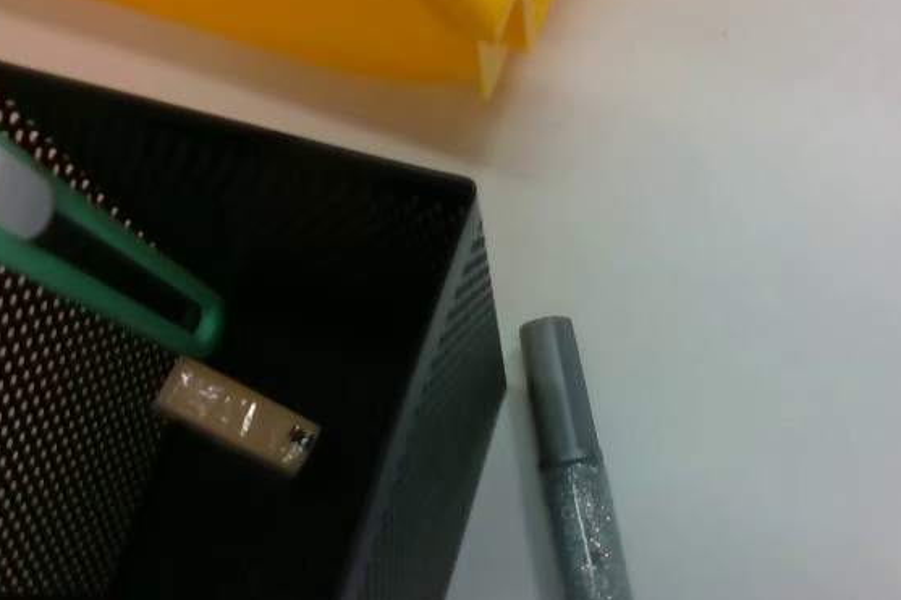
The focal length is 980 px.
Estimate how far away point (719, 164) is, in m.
0.229
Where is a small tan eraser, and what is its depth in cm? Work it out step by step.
Position in the image: (238, 419)
Endpoints: (166, 382), (309, 453)
Span in the image = √((309 - 166)² + (453 - 382)²) = 160 px
Physical span ≈ 3.2 cm
Distance = focal length · physical span / span in the image = 980 · 3.2 / 160 = 19.6 cm
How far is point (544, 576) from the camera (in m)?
0.211
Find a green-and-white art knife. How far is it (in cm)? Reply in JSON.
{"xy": [83, 246], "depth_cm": 16.5}
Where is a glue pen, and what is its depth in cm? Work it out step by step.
Position in the image: (589, 539)
Endpoints: (556, 549), (619, 537)
Span in the image = √((619 - 556)² + (549 - 537)²) = 64 px
Physical span ≈ 1.3 cm
Distance = focal length · physical span / span in the image = 980 · 1.3 / 64 = 19.9 cm
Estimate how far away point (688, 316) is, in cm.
22.1
